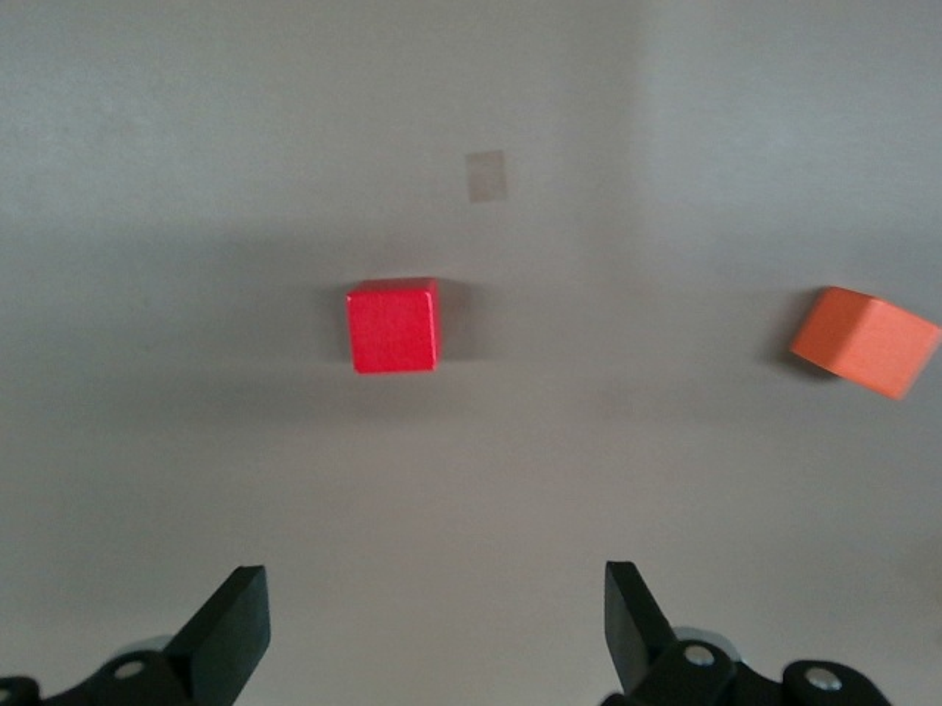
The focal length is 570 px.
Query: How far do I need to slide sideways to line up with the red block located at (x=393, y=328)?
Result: 0.037 m to the left
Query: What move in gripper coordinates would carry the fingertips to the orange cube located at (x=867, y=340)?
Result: 0.242 m to the right; 0.058 m up; 0.177 m forward
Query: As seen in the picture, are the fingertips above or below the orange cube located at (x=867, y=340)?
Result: below
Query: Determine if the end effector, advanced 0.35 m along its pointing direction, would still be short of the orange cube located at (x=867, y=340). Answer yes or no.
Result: no
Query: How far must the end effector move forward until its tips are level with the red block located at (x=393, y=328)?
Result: ~0.173 m
